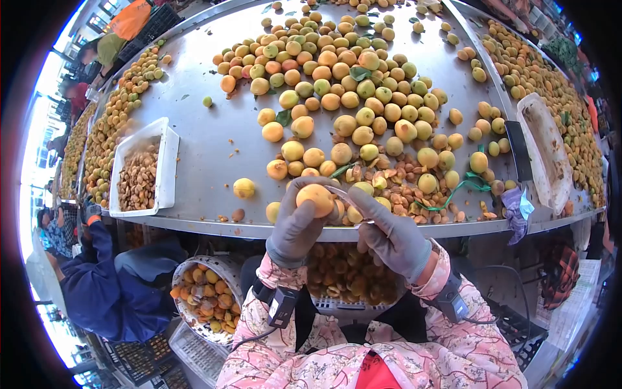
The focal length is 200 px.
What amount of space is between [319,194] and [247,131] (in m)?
0.327

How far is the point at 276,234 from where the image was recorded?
276mm

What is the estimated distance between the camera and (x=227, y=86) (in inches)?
18.09

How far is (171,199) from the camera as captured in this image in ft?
1.476

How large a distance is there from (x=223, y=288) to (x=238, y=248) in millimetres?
254

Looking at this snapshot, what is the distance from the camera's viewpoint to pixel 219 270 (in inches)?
19.51

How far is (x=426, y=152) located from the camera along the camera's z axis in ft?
1.196

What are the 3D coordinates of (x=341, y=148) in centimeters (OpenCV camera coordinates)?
(4.1, -9.5, 38.6)

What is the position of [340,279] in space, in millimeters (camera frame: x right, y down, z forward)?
(67, 268, 601)

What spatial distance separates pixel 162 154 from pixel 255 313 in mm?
442

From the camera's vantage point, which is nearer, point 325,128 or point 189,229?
point 189,229

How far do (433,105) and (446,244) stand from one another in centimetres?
59.8

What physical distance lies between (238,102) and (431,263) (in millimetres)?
579

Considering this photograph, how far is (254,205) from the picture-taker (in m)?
0.439

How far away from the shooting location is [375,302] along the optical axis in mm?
558

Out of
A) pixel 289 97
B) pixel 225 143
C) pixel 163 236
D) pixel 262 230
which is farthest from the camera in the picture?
pixel 163 236

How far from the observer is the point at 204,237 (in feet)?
2.846

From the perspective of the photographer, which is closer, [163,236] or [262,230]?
[262,230]

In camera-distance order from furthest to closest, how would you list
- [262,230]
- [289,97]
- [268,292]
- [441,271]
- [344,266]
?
[344,266]
[289,97]
[262,230]
[268,292]
[441,271]

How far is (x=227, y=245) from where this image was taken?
2.732 feet

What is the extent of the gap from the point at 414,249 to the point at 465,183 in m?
0.296

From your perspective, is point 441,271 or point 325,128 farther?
point 325,128

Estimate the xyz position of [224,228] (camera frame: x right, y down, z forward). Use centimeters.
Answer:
(-20.3, 6.8, 38.6)
